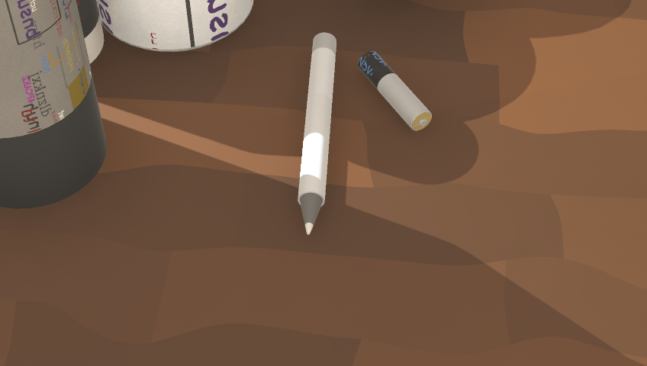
What's the camera depth reading for the pen at (317, 128)? -> 17.2 in from the camera.
Along the viewing direction, how far away is the battery at (394, 91)? -> I'd estimate 17.8 in.
farther from camera: point (45, 167) or point (210, 39)? -> Farther: point (210, 39)
If I'm looking through this camera, how far away is point (442, 333)? -> 15.1 in.
